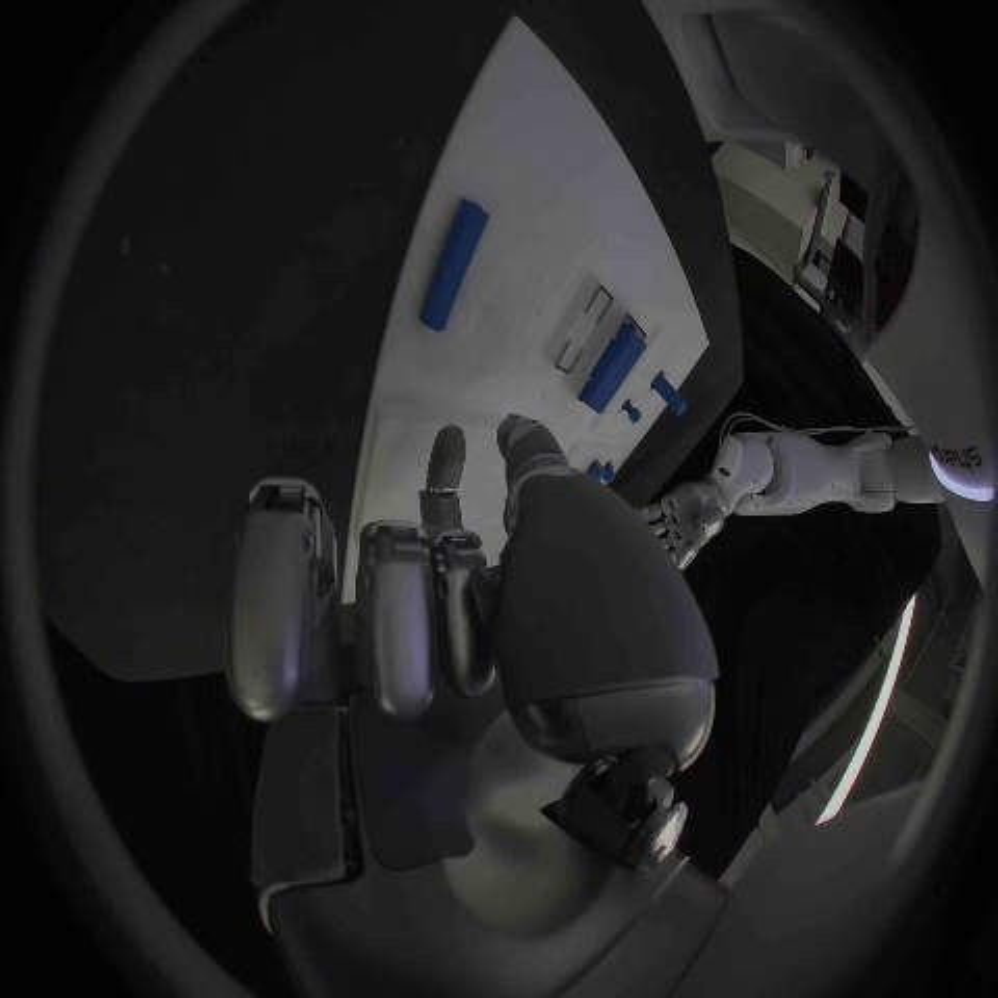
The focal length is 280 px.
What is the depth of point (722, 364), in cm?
38.5
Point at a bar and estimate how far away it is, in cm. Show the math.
Position in the image: (454, 265)
Edges: (428, 325), (477, 203)
Size in pixels = √((477 − 428)² + (325 − 203)²) = 131 px
True size ≈ 4.9 cm
Depth = focal length × true size ÷ size in pixels = 280 × 4.9 ÷ 131 = 10.5 cm
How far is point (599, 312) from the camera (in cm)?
17.1
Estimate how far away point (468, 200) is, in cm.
10.2
